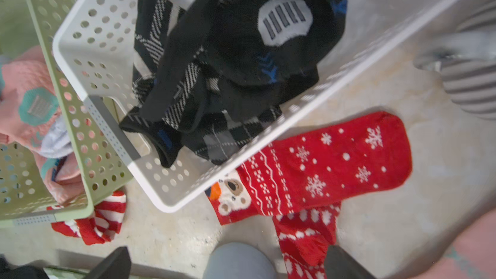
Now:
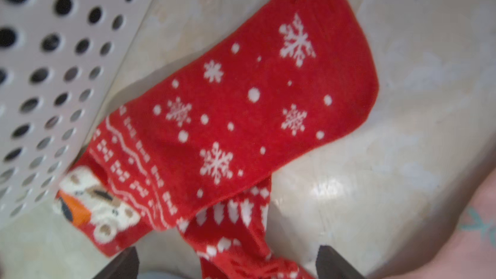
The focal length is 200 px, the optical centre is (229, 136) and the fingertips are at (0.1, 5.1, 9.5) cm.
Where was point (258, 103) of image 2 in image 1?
[347, 161]
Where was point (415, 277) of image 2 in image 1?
out of view
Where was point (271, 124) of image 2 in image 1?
[350, 173]
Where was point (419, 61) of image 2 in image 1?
[435, 163]
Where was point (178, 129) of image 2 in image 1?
[300, 163]
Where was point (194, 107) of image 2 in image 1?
[310, 153]
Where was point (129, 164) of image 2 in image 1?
[266, 173]
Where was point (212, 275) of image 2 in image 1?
[288, 252]
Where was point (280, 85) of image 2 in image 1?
[360, 155]
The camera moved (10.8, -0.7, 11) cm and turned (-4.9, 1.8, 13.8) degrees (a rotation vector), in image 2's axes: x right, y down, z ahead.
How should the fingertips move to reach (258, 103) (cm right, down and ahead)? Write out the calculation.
Match in image 1: (347, 161)
Lens distortion: small
Without the rotation = (347, 161) rotated by (4.9, -1.8, -13.8) degrees = (339, 116)
Disparity in x = 339 - 258 = 81 px
Pixels from centre = 339 - 229 = 110 px
Depth = (focal length * move right - pixels from centre * move ahead) / disparity = (200 * 10.8 - 110 * 11) / 81 = (2160 - 1210) / 81 = 950 / 81 = 11.7 cm
Right of the camera = (x - centre x) * depth / focal length = (258 - 229) * 11.7 / 200 = 1.7 cm
Down from the camera = (y - centre y) * depth / focal length = (103 - 136) * 11.7 / 200 = -1.9 cm
Offset = (right, down, depth) - fingertips = (1.7, -1.9, 11.7) - (0.1, 5.1, 9.5) = (1.6, -7.0, 2.2) cm
Would the fingertips close on that exact spot? no
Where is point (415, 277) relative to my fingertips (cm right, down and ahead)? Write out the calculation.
Match in image 1: out of view, so can't triangulate
Depth by eye ~ 13.2 cm
Right of the camera ~ 12.4 cm
Down from the camera ~ 8.7 cm
Offset = (right, down, depth) - fingertips = (12.4, 8.7, 13.2) - (0.1, 5.1, 9.5) = (12.3, 3.6, 3.7) cm
Would the fingertips close on that exact spot? no
